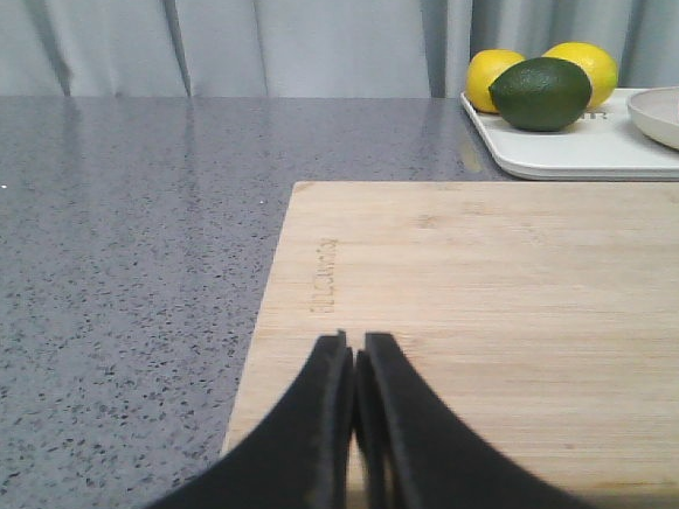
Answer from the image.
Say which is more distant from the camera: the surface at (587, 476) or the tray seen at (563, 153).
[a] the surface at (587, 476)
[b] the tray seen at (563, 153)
b
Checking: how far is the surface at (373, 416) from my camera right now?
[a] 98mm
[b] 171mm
a
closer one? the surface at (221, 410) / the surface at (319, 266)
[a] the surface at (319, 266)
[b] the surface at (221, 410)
b
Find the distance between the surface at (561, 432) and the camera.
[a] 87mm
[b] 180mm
b
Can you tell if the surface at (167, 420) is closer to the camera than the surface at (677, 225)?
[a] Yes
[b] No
a
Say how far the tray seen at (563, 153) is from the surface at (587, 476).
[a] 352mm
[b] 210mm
a
